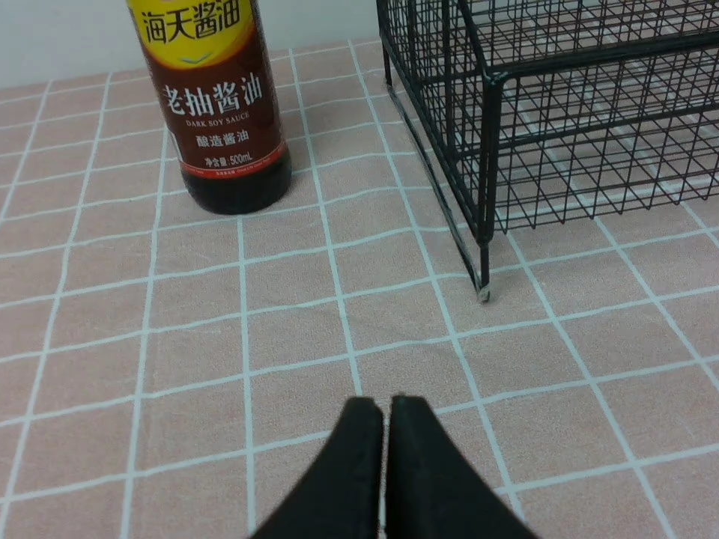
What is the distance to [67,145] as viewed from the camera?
1.534 ft

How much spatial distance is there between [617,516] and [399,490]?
0.180 meters

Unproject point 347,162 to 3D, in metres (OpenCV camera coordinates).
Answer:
(-0.007, -0.067, 0.425)

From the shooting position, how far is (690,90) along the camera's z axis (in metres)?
0.450

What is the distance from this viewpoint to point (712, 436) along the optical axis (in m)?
0.263

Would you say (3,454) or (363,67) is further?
(363,67)

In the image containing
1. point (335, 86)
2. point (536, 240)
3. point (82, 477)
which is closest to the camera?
point (82, 477)

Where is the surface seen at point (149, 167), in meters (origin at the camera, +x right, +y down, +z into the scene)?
(-0.135, -0.066, 0.439)

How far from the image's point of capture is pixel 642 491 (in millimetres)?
249

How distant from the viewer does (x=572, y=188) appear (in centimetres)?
38.6

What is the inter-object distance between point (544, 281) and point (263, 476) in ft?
0.541

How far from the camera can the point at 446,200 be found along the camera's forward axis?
0.387m

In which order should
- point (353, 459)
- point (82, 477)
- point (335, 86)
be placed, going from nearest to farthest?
1. point (353, 459)
2. point (82, 477)
3. point (335, 86)

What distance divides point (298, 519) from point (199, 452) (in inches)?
8.38

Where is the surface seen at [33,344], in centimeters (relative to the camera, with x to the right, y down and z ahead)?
(-15.6, 3.6, 32.8)

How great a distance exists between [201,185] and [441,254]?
140 millimetres

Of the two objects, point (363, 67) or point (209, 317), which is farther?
point (363, 67)

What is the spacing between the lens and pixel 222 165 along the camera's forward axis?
36.8 centimetres

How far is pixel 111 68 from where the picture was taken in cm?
55.4

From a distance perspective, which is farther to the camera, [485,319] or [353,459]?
[485,319]

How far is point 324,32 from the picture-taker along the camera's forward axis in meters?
0.550

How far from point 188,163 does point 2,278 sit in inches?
4.55

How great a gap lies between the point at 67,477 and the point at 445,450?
22.7cm
